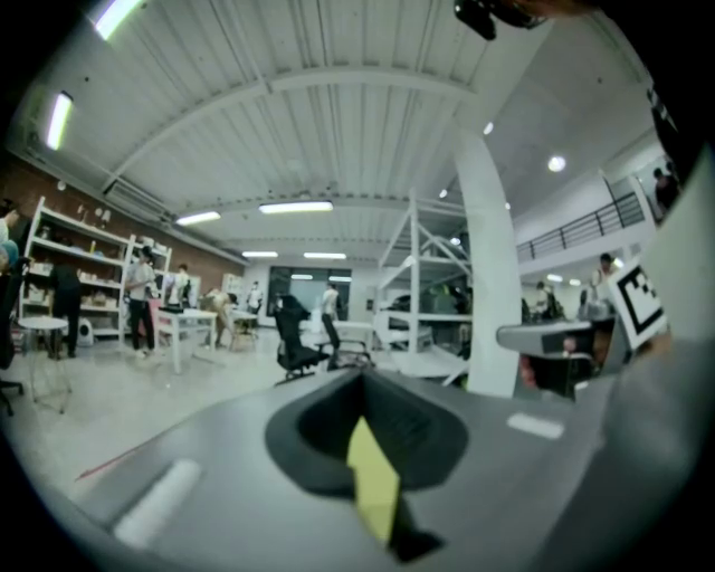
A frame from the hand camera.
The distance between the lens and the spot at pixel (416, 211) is 115.6 centimetres.
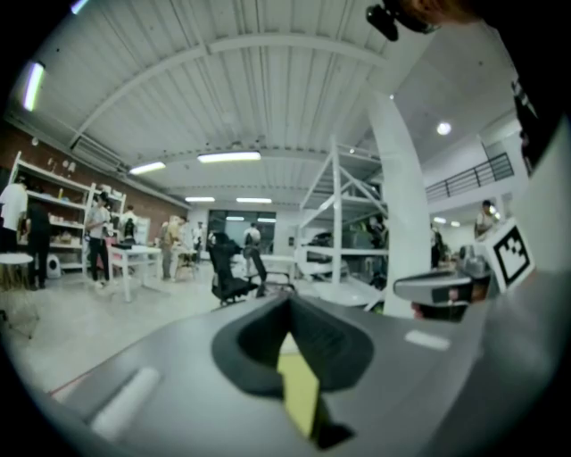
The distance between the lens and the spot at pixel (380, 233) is 110.0 centimetres.
